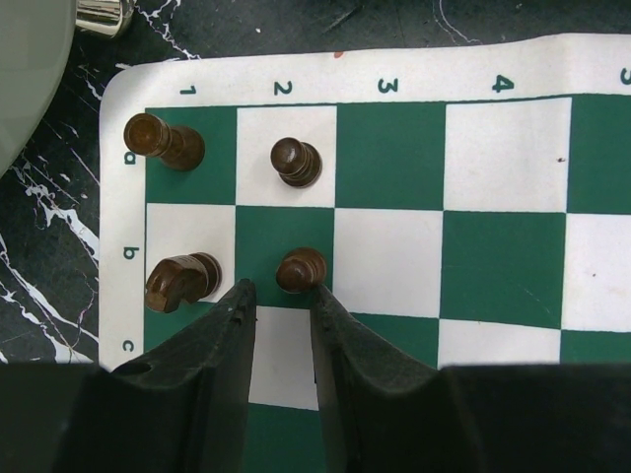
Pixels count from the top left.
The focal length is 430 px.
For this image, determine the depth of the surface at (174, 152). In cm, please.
14.4cm

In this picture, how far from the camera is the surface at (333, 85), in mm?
152mm

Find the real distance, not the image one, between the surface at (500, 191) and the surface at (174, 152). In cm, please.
11.1cm

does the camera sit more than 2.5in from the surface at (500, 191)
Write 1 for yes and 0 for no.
1

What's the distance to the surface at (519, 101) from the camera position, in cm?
14.3cm

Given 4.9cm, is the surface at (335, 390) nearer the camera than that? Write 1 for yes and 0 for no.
0

